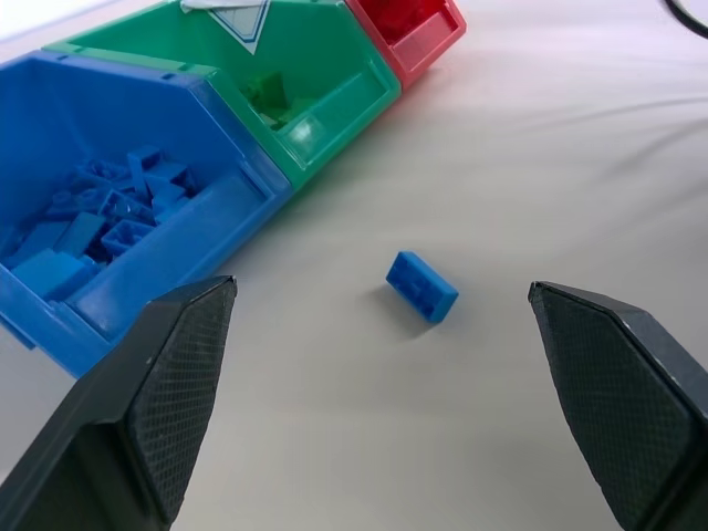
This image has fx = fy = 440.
Q1. Looking at this photo, what's the depth of pixel column 201, row 362 (cm)?
A1. 7.9 cm

Q2. Camera distance of pixel column 52, row 311 (cm)?
A2. 14.4 cm

Q3. Find the distance between pixel column 566, row 354 and the camera. Measure in cm.
A3. 8.7 cm

Q4. How far away from the viewer does pixel column 61, row 207 sit (cm)?
A4. 25.0 cm

Q5. Distance of pixel column 199, row 247 relative to pixel column 566, row 354 (cm)?
A5. 14.4 cm

